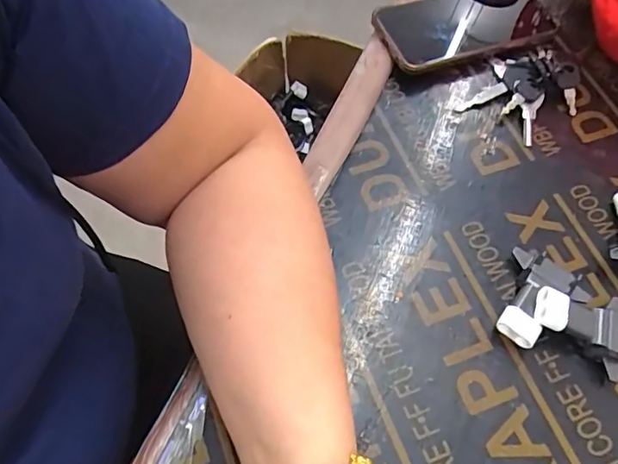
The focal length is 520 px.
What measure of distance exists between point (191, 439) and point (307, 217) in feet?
0.51

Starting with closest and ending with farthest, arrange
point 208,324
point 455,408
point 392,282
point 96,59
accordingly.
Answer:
point 96,59
point 208,324
point 455,408
point 392,282

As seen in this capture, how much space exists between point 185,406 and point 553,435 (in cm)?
23.5

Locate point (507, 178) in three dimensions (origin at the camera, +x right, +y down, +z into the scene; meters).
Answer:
(0.160, -0.043, 0.418)

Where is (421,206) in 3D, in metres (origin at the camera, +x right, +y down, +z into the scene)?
(0.087, -0.020, 0.397)

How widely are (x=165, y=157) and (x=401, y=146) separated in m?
0.20

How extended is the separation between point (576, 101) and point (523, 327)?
0.732 feet

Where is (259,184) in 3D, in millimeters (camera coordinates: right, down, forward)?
(-30, -29, 318)

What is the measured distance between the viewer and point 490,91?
44.7 cm

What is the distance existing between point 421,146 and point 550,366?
0.629ft

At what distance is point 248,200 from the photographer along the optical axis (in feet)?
1.02

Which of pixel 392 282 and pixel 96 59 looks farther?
pixel 392 282

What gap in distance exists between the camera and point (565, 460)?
321mm

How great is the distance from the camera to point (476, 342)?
13.92 inches

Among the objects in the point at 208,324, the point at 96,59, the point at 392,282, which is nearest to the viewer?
the point at 96,59

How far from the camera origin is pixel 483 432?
326 millimetres

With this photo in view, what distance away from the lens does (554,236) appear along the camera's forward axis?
1.286ft

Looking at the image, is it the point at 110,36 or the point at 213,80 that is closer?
the point at 110,36

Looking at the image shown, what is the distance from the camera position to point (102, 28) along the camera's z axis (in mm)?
249

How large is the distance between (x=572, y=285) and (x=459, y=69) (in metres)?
0.21

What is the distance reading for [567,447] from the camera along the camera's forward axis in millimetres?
326

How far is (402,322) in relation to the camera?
35.8 centimetres

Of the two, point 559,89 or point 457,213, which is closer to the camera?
point 457,213
